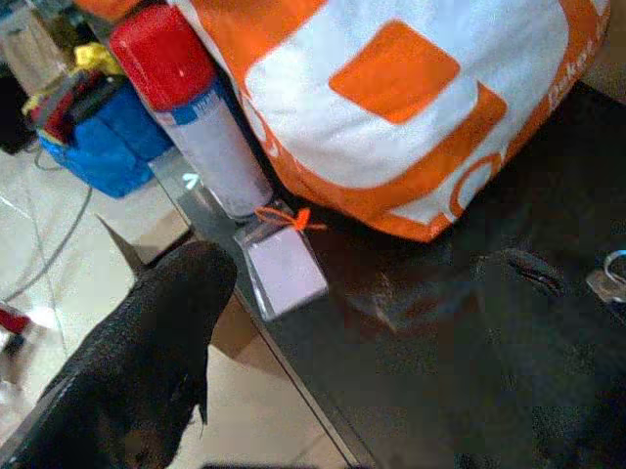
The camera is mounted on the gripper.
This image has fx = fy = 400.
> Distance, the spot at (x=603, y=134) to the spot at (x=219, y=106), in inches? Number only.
13.4
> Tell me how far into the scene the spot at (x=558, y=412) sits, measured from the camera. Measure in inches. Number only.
2.7
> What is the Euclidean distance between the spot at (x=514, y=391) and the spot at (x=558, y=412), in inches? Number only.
0.5
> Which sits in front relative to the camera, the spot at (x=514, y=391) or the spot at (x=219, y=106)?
spot at (x=514, y=391)
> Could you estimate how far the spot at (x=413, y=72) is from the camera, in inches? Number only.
9.3
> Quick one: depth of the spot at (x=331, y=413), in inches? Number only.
12.0
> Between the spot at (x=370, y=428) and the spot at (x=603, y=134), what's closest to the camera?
spot at (x=370, y=428)
